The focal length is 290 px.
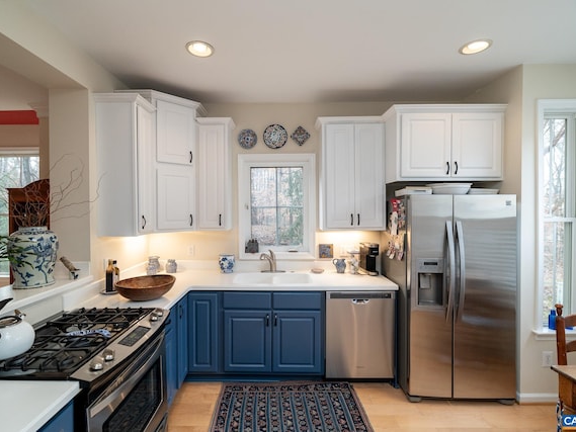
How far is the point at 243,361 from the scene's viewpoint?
2489 millimetres

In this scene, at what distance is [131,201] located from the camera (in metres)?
2.19

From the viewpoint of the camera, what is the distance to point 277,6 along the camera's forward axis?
5.33 ft

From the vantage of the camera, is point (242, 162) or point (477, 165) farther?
point (242, 162)

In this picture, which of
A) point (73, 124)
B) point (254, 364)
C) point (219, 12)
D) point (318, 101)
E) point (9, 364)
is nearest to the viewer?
point (9, 364)

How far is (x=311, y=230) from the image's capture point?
10.2 feet

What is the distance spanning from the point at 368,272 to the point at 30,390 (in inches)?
99.3

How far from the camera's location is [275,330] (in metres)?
2.50

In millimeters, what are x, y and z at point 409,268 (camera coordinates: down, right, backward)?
(419, 962, -2353)

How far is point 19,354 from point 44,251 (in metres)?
0.68

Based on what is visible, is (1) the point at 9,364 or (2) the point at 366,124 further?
(2) the point at 366,124

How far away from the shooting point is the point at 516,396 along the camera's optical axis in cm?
242

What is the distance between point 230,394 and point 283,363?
1.64 feet

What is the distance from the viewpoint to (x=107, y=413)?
46.6 inches

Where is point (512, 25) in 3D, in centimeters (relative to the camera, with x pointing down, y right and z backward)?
(-120, 141, -190)

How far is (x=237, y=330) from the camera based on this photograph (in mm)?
2488

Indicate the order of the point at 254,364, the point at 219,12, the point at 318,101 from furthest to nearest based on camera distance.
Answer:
1. the point at 318,101
2. the point at 254,364
3. the point at 219,12

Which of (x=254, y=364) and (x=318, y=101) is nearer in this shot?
(x=254, y=364)

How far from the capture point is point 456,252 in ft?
7.53

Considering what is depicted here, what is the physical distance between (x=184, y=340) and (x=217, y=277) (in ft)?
2.02

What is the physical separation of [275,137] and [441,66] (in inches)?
61.6

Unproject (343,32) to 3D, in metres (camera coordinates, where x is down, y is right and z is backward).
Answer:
(-1.18, 0.35, -1.88)

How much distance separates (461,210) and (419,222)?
1.08ft
